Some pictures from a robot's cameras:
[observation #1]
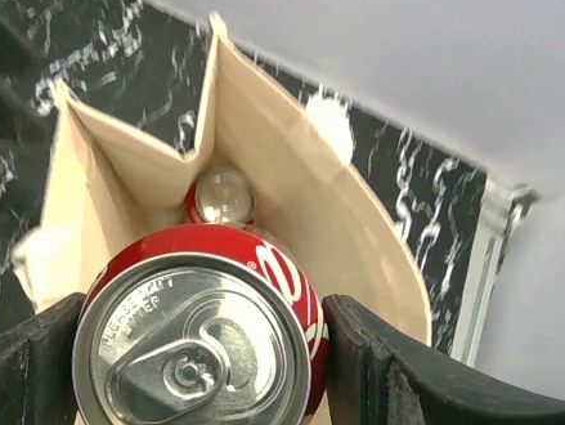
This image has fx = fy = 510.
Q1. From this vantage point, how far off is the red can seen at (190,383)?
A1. 10.8 cm

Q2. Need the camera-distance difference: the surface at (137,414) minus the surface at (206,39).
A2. -52.6 cm

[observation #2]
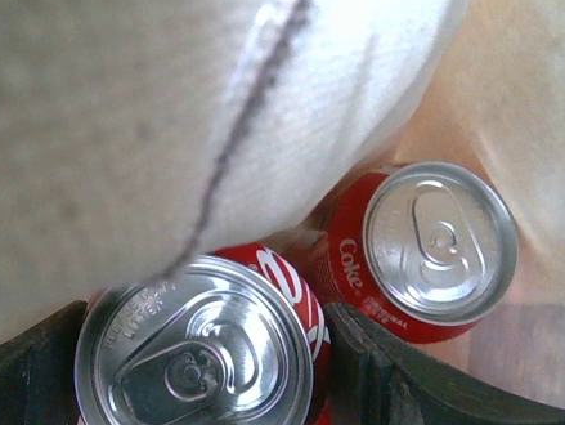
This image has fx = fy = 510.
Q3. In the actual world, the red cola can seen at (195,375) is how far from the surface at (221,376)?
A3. 0.6 cm

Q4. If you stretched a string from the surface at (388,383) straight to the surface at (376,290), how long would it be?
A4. 6.1 cm

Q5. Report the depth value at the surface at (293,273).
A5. 12.3 cm

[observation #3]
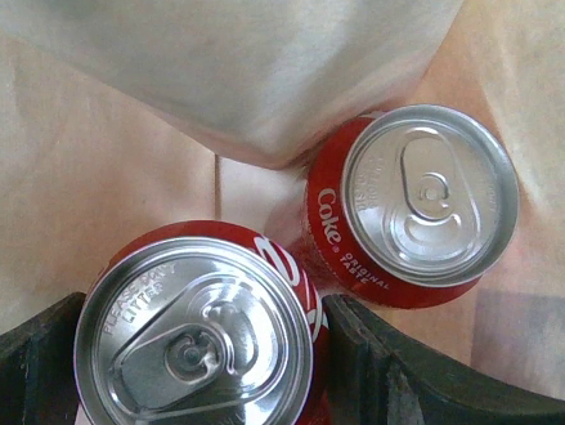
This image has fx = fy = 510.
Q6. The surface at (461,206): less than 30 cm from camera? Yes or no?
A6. yes

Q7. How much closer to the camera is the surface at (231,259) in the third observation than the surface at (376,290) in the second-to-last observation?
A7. 3.0 cm

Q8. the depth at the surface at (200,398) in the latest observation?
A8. 11.1 cm

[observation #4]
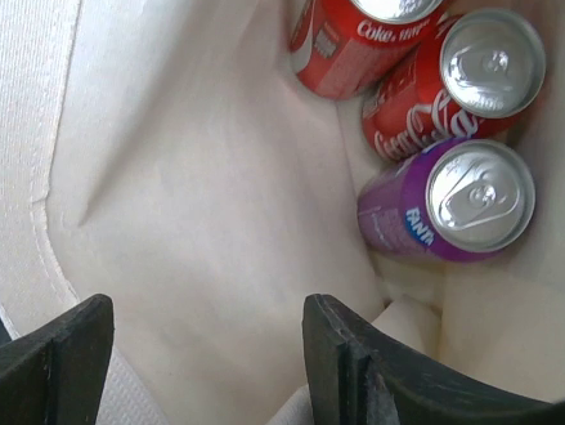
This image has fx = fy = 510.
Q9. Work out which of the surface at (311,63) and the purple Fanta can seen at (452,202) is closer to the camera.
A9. the purple Fanta can seen at (452,202)

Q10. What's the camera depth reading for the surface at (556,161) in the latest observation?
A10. 25.4 cm

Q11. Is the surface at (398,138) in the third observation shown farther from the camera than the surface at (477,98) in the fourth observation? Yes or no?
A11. no

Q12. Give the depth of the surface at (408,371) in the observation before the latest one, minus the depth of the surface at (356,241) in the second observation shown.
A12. -5.9 cm

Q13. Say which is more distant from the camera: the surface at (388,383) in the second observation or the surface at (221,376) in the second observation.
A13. the surface at (221,376) in the second observation

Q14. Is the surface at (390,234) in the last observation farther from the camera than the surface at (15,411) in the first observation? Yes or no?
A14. yes

